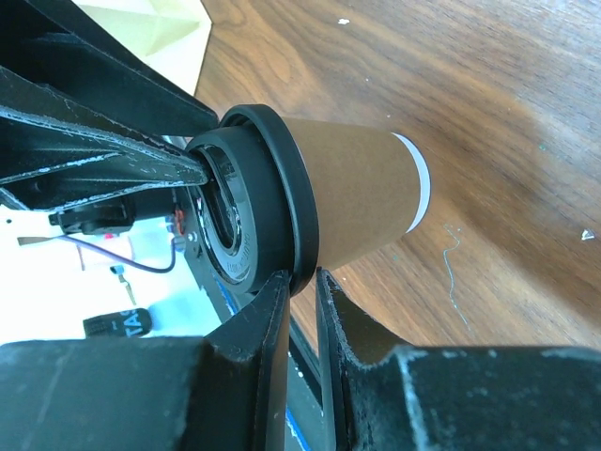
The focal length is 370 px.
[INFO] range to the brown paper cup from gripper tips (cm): 5.2
